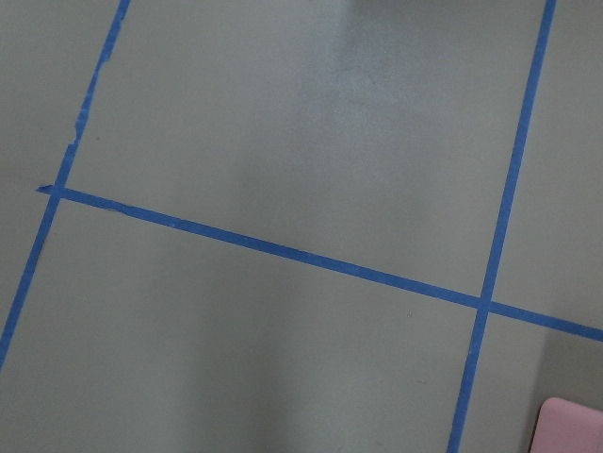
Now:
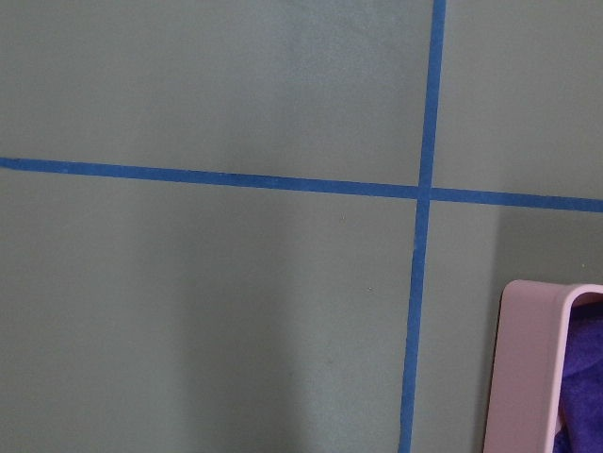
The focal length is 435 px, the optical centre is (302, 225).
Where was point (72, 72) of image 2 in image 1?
[196, 141]
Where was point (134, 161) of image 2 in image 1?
[235, 228]
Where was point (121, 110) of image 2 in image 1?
[232, 182]
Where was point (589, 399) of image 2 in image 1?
out of view
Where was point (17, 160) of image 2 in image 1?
[130, 207]
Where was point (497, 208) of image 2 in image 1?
[546, 329]
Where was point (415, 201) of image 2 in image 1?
[475, 310]
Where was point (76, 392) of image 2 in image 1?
[136, 429]
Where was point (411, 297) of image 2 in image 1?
[459, 397]
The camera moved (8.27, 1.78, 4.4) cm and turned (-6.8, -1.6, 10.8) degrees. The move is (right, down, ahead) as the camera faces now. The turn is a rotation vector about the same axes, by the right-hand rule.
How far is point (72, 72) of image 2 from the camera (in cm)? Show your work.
In image 1: (196, 141)
Lens distortion: small
Corrected for the turn = (196, 141) rotated by (6.8, 1.6, -10.8) degrees = (187, 108)
Parallax in x = 187 - 72 = 115 px
Pixels from centre = 187 - 302 = -115 px
Depth = (focal length × move right - pixels from centre × move ahead) / parallax = (435 × 8.27 - (-115) × 4.4) / 115 = (3597.45 - (-506)) / 115 = 4103.45 / 115 = 35.7 cm
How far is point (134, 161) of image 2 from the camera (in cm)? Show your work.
In image 1: (235, 228)
Lens distortion: small
Corrected for the turn = (235, 228) rotated by (6.8, 1.6, -10.8) degrees = (244, 188)
Parallax in x = 244 - 134 = 110 px
Pixels from centre = 244 - 302 = -58 px
Depth = (focal length × move right - pixels from centre × move ahead) / parallax = (435 × 8.27 - (-58) × 4.4) / 110 = (3597.45 - (-255.2)) / 110 = 3852.65 / 110 = 35.0 cm
